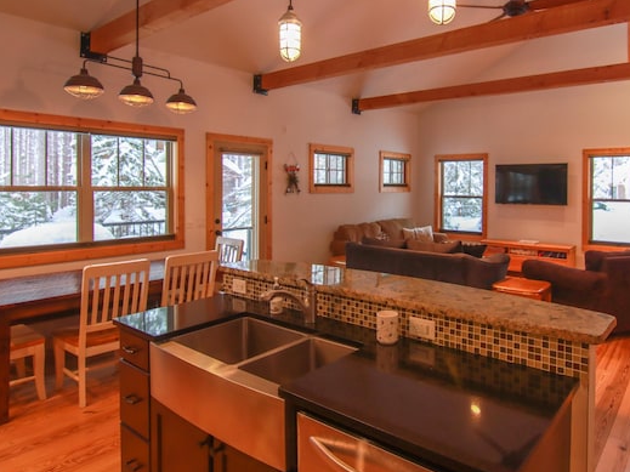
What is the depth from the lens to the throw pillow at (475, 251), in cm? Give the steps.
Edges: (461, 247), (485, 250)
Physical span across the line of sight ≈ 24.9 cm
Span in the image = sqrt((485 - 461)^2 + (250 - 247)^2) = 24 px
Focal length ≈ 430 px
Depth = focal length * physical span / span in the image = 430 * 24.9 / 24 = 446.1 cm
